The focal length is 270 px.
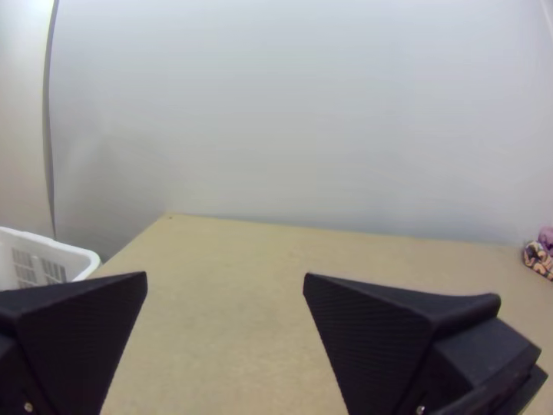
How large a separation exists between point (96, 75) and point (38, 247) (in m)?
0.42

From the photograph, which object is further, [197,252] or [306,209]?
[306,209]

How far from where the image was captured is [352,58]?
501 millimetres

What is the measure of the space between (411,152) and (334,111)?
211 millimetres

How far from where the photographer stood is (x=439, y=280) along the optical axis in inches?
14.01

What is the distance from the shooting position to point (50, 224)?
1.896 feet

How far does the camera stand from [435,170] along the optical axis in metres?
0.58

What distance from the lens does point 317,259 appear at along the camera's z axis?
1.274 ft

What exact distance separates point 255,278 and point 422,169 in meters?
0.50

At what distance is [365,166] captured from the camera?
56.9cm

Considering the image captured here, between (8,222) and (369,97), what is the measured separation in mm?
1191

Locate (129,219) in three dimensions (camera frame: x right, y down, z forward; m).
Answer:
(-0.359, 0.029, 0.580)

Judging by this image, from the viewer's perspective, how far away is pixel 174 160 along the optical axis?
54.7 cm

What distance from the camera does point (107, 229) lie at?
587 millimetres

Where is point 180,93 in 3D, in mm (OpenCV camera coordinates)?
(-198, -249, 505)

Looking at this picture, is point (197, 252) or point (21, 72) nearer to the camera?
point (197, 252)

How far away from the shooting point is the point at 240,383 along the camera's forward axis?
0.577ft

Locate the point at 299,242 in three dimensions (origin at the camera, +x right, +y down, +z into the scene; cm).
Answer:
(3.9, 5.7, 43.4)

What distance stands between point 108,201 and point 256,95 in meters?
0.44
